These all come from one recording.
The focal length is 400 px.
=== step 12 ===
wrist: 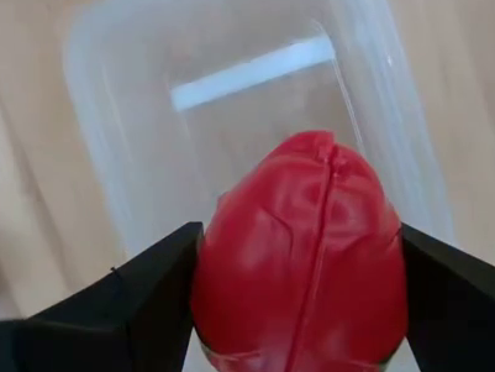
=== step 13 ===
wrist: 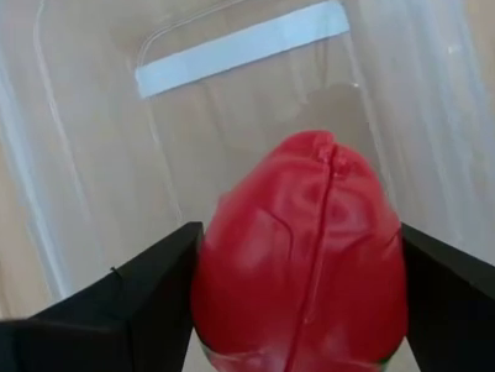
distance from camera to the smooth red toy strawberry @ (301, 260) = 7.4 centimeters
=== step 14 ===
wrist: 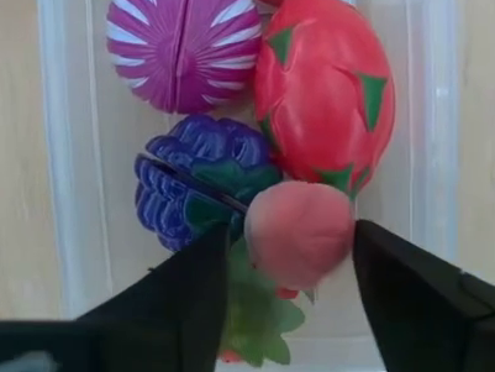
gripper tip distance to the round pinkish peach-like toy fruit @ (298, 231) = 1.5 centimeters
